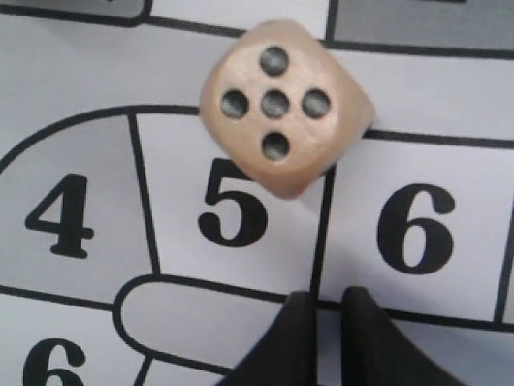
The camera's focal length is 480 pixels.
the die - width - 3.0 cm
camera depth of the die - 9.4 cm
